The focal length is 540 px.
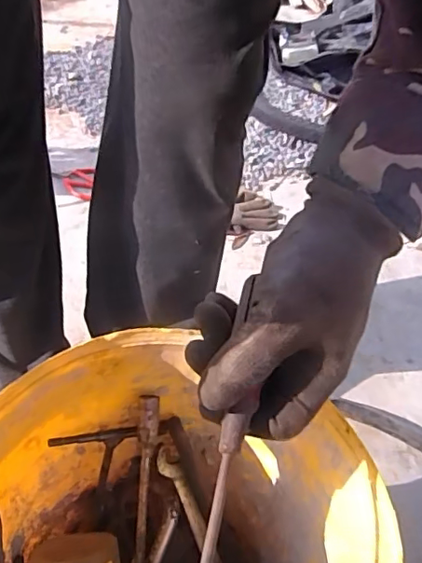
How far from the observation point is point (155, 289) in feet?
2.16

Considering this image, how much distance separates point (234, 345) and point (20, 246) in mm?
393

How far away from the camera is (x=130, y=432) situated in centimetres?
47.6

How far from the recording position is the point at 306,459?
1.423ft

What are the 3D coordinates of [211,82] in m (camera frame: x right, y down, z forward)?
(-0.001, -0.155, 0.460)

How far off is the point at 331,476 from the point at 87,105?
1222mm

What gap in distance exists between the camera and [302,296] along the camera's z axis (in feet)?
0.92

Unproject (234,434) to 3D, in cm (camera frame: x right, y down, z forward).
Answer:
(1.3, 8.6, 29.3)

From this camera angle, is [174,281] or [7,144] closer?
[7,144]

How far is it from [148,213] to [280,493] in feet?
1.04

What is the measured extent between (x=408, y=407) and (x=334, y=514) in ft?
1.59

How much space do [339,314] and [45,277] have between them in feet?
1.48

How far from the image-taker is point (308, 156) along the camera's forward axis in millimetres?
1334

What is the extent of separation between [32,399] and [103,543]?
6.40 inches

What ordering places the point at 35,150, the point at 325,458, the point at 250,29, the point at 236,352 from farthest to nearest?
the point at 35,150
the point at 250,29
the point at 325,458
the point at 236,352

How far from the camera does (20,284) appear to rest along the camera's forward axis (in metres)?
0.61

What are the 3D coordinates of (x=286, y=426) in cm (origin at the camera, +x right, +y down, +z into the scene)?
(4.3, 8.3, 30.3)

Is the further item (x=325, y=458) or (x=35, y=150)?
(x=35, y=150)

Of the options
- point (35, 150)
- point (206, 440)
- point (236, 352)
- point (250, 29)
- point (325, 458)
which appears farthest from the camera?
point (35, 150)

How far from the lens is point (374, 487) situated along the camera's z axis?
1.177 feet

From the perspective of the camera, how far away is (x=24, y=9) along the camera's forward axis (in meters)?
0.51

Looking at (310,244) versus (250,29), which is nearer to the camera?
(310,244)

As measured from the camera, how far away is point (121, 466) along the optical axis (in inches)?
21.51
